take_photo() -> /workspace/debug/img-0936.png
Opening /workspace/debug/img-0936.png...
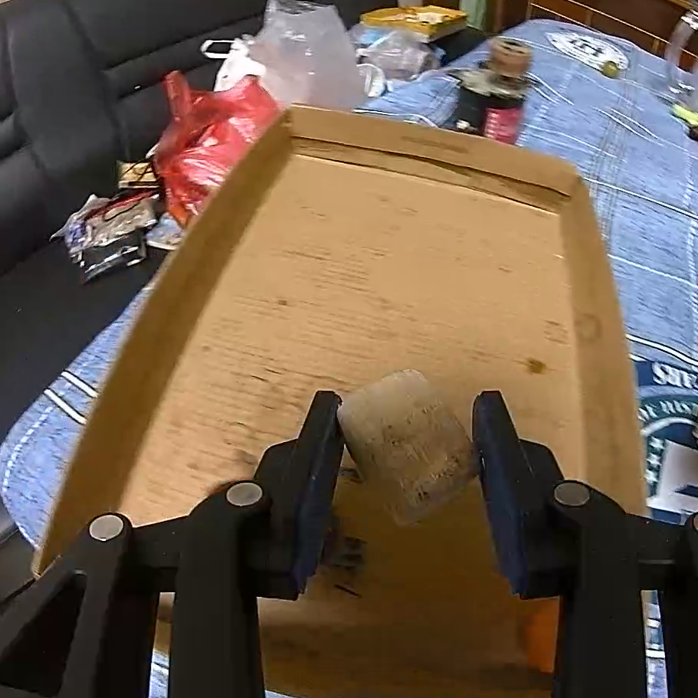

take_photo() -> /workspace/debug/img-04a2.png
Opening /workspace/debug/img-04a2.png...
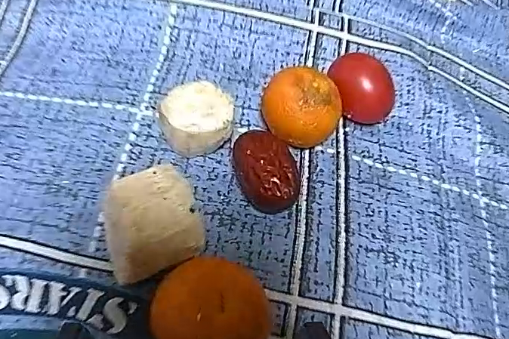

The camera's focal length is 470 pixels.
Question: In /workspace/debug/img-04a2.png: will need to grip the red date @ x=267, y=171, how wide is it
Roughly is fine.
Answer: 1 inch

